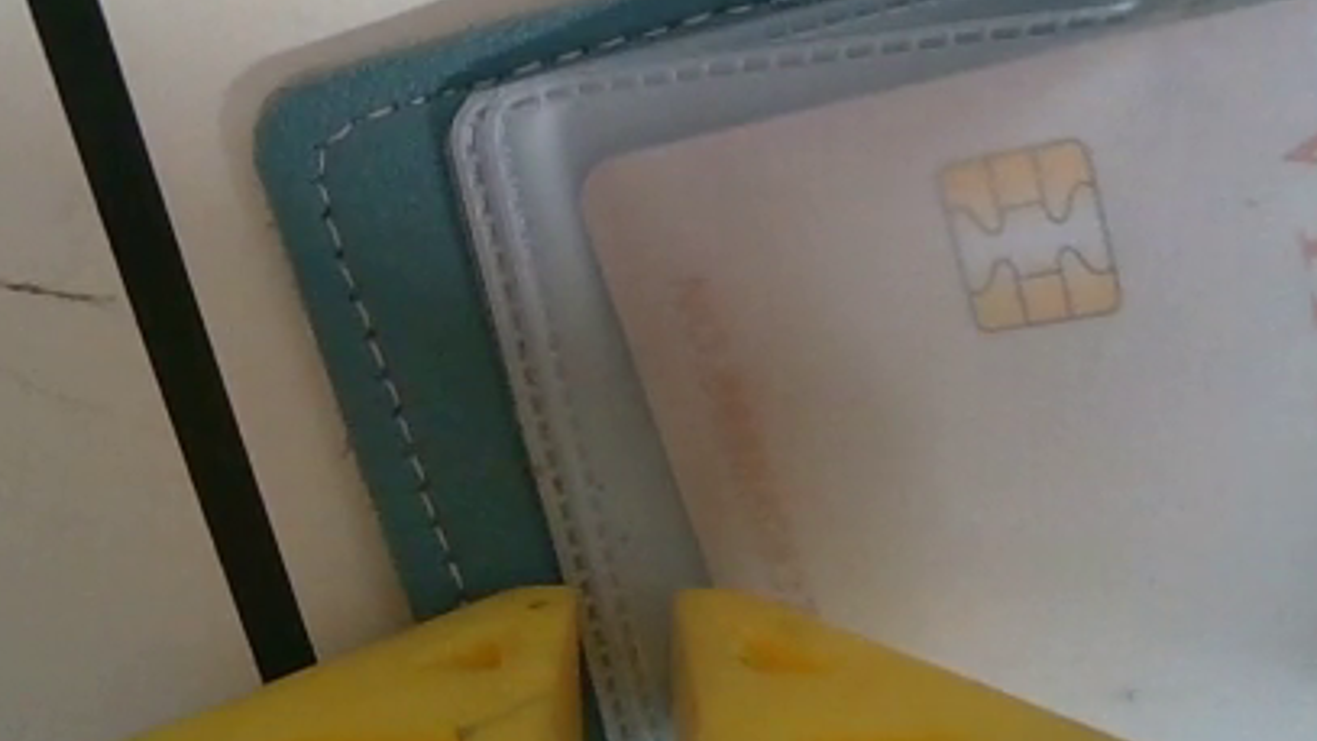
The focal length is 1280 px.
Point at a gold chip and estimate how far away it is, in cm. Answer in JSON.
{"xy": [1027, 234], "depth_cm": 9.4}
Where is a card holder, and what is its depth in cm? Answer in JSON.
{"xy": [341, 338], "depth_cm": 8.6}
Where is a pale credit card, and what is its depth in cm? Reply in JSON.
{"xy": [1134, 370], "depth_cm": 9.6}
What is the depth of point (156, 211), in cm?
8.2
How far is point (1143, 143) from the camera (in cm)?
9.4
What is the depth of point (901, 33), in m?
0.092
